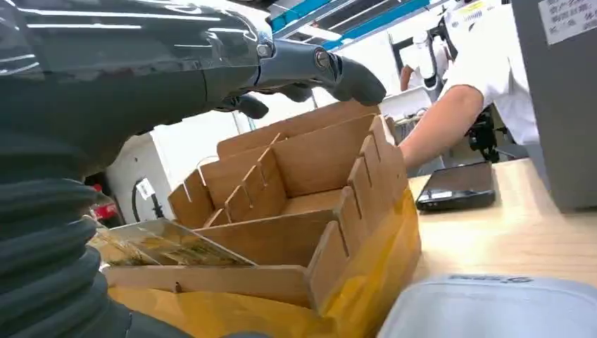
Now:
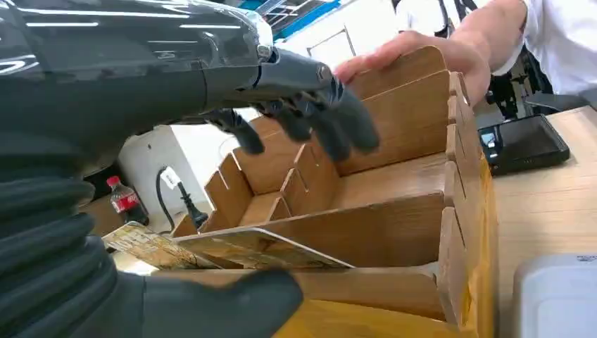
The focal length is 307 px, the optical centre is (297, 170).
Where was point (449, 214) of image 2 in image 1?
[331, 226]
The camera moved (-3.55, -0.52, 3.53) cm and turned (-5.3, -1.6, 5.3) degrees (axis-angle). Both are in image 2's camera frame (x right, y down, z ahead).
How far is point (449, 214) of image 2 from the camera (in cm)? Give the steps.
Match in image 1: (331, 226)
Lens distortion: small
Corrected for the turn = (331, 226) rotated by (5.3, 1.6, -5.3) degrees = (343, 194)
Shift in x = 343 − 449 = -106 px
Pixels from centre = 343 − 297 = 46 px
Depth = (focal length × move right − pixels from centre × move ahead) ÷ shift = (307 × (-3.55) − 46 × 3.53) ÷ (-106) = (-1089.85 − 162.38) ÷ (-106) = -1252.23 ÷ (-106) = 11.8 cm
